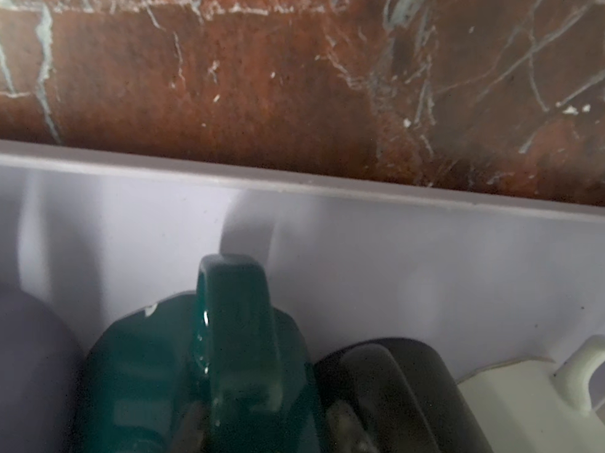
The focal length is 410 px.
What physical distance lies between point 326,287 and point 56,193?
94 mm

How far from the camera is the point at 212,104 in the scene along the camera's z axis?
0.350ft

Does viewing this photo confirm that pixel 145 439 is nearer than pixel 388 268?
Yes

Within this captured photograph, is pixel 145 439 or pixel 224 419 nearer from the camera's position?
pixel 224 419

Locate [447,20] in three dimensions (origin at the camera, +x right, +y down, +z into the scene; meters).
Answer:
(0.038, -0.052, 0.110)

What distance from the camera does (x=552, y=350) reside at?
0.22m

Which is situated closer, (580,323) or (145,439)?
(145,439)

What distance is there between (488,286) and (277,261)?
9.1 cm

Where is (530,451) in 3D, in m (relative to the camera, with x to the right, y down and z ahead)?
(0.090, 0.083, 0.186)

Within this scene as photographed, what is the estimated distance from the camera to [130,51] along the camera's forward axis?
93mm

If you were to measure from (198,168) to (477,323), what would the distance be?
0.14 metres

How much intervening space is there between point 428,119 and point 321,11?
47 millimetres

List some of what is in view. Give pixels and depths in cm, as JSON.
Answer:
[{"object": "teal mug", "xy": [137, 417], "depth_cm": 11.2}]

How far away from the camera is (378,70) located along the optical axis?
0.372 ft

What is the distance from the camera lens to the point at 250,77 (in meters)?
0.10

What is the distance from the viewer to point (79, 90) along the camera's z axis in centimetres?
9.5

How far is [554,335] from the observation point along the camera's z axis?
0.21m

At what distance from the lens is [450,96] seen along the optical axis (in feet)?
0.41
